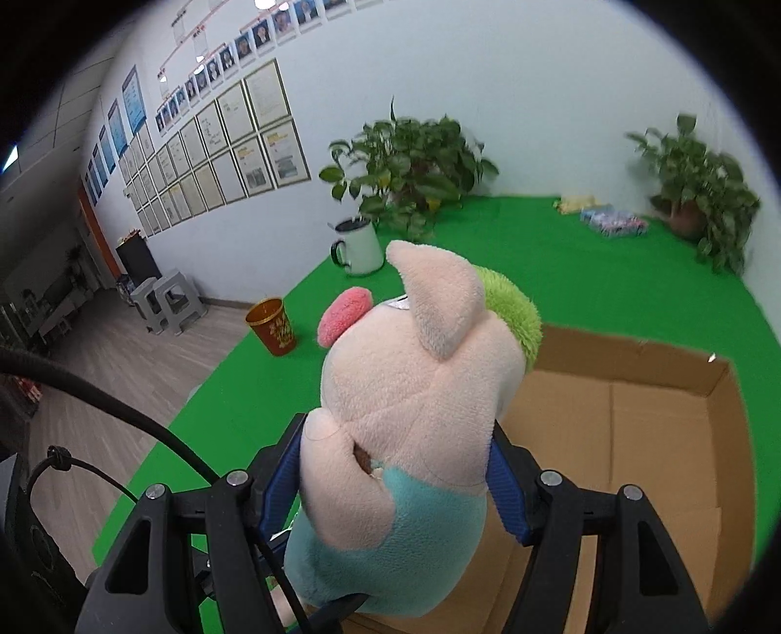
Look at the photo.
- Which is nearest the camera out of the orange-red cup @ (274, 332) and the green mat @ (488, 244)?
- the orange-red cup
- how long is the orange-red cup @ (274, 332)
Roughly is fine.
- approx. 9 centimeters
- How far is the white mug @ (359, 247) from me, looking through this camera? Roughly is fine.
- approx. 55 centimeters
